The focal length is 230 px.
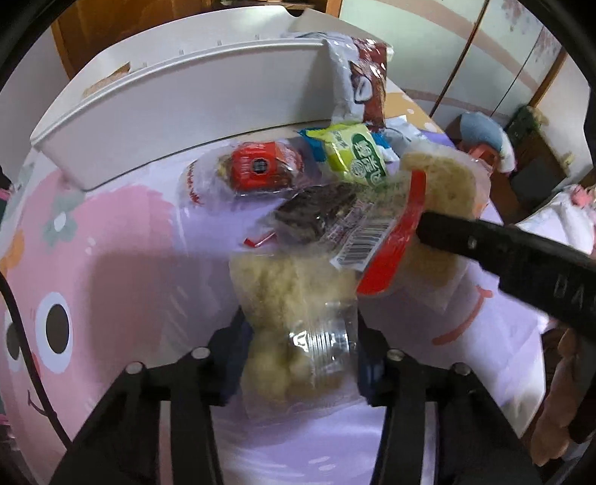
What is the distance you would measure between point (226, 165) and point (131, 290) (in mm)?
105

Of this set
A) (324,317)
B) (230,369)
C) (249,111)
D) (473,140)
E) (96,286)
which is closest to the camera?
(230,369)

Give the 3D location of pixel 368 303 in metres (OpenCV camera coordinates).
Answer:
(0.044, 0.037, 0.137)

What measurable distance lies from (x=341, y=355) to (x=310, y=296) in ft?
0.097

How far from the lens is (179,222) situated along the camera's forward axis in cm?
14.7

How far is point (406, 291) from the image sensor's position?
0.141 meters

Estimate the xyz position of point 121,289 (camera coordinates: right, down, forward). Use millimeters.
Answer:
(-120, 31, 123)

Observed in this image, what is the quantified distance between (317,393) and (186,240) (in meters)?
0.120

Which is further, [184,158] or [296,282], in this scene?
[184,158]

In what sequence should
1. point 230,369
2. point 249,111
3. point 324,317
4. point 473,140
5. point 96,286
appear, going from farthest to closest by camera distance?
point 473,140, point 249,111, point 96,286, point 324,317, point 230,369

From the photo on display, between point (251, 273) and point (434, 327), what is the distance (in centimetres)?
12.7

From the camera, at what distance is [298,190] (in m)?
0.156

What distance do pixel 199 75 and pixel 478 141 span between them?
1530 millimetres

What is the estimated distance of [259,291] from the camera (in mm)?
102

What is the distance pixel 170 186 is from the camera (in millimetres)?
159

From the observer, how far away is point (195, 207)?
153 mm

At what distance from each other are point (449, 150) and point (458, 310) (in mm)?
117

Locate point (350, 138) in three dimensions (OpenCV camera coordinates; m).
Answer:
(0.036, -0.071, 0.147)

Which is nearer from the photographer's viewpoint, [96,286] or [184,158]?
[96,286]

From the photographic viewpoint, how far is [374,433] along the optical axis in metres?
0.101

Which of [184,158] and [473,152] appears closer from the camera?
[184,158]

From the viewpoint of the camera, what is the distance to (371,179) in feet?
0.494

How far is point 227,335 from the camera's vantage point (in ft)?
0.281
